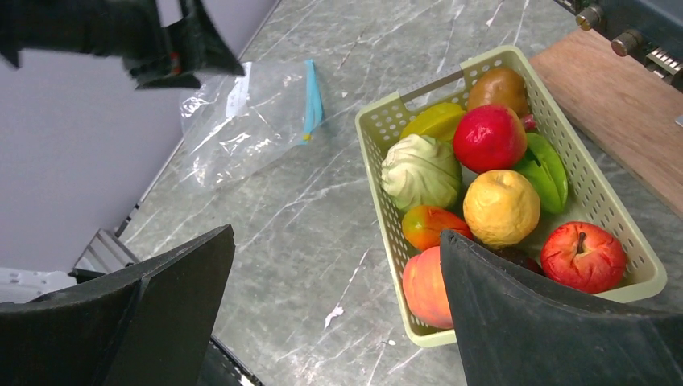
What lateral offset separates the green basket at pixel [382, 118] from the gripper's fingertips?
(a) 0.051 m right
(b) 0.051 m left
(a)
Does the TCP fall short of the green basket at pixel [382, 118] after 0.2 m along its heading?
(a) No
(b) Yes
(b)
